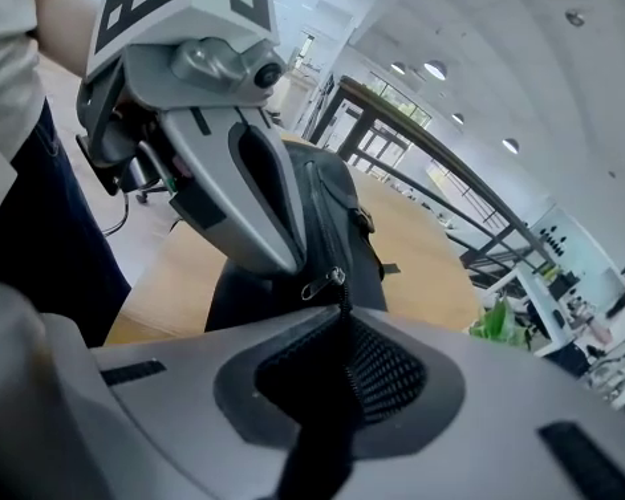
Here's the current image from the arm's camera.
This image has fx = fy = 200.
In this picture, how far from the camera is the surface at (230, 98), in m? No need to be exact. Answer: 0.09 m
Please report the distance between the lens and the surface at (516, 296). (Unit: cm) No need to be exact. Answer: 202 cm
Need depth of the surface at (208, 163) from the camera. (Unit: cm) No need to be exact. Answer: 8 cm
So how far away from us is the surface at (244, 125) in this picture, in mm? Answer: 101 mm
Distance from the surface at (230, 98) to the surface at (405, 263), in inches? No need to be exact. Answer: 19 in
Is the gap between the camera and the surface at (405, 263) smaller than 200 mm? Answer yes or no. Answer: No
